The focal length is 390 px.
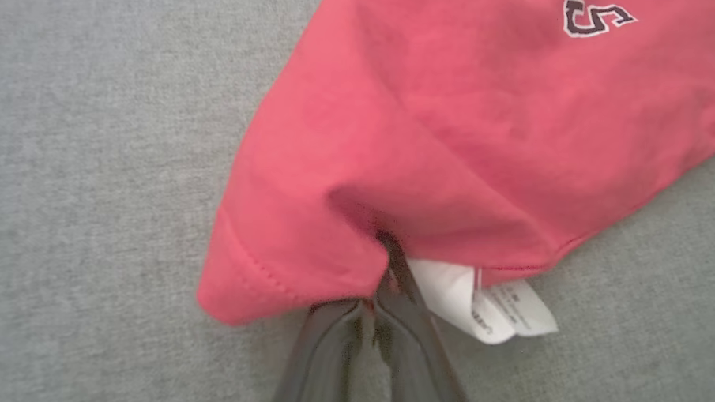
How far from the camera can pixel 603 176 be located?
133 mm

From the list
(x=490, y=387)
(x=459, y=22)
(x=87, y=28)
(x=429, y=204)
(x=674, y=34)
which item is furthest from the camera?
(x=674, y=34)

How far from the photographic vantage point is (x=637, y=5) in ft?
0.730

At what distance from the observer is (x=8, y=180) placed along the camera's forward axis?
0.118m

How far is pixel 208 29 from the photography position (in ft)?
0.543

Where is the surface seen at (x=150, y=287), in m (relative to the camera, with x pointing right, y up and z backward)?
(-0.059, -0.025, -0.110)

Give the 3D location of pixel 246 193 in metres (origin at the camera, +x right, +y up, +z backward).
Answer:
(-0.025, 0.002, -0.087)

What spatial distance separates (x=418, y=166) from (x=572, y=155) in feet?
0.246

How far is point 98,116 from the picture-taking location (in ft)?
0.441

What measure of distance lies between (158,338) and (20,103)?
0.326 ft

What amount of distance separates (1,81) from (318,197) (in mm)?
139

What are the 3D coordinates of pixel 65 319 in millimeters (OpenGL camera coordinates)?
(-79, -32, -102)

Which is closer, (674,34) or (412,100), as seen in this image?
(412,100)

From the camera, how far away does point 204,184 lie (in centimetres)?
12.7

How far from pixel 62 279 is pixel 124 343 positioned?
0.026 metres

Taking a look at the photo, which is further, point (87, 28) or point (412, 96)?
point (87, 28)

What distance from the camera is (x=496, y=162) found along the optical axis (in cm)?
12.2

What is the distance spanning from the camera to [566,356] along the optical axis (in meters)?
0.122

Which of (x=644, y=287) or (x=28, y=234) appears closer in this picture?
(x=28, y=234)

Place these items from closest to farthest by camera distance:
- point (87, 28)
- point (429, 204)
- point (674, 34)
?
point (429, 204)
point (87, 28)
point (674, 34)

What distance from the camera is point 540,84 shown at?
15.1 centimetres

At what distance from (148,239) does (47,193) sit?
36mm

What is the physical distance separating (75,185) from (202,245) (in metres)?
0.045
